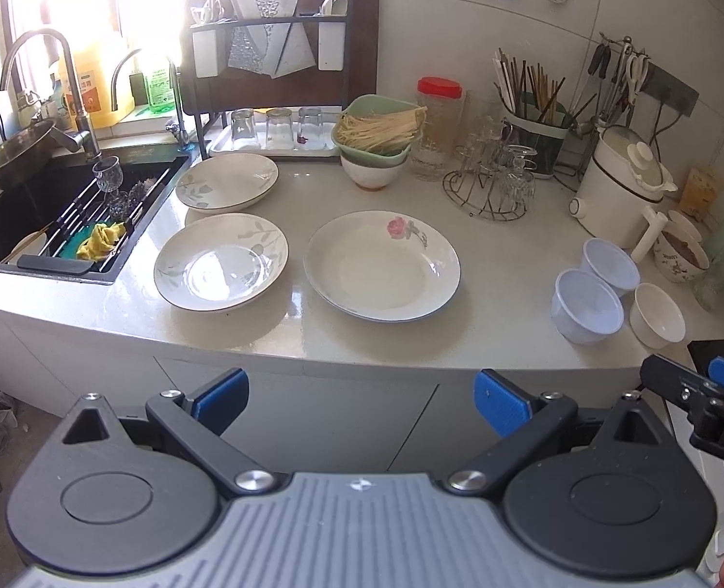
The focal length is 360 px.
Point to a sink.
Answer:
[39, 216]

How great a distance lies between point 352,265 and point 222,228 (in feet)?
0.65

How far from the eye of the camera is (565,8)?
493 millimetres

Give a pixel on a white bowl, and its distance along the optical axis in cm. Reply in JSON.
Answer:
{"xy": [656, 315], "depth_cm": 45.8}

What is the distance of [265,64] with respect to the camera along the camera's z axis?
0.53 m

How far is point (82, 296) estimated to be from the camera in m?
0.42

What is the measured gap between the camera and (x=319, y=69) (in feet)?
1.76

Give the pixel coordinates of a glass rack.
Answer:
[492, 187]

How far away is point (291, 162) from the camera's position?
67.1 cm

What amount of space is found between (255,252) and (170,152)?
438 millimetres

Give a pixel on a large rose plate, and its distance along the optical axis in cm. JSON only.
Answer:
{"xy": [383, 265], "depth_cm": 49.5}

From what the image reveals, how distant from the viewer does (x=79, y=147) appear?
1.999ft

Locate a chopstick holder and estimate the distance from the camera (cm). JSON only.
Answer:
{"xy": [538, 134], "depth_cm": 64.0}

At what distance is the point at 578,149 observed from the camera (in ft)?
2.35

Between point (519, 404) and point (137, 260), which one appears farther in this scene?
point (137, 260)

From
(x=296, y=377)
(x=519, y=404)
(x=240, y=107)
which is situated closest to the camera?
(x=519, y=404)

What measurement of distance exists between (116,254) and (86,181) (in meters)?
0.30

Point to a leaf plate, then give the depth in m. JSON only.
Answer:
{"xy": [221, 267], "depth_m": 0.473}

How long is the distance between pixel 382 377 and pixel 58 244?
28.06 inches

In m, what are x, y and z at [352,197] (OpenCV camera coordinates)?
(-0.017, -0.164, 0.604)

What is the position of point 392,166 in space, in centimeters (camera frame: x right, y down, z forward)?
(4.9, -20.2, 55.1)

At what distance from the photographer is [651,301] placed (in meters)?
0.46
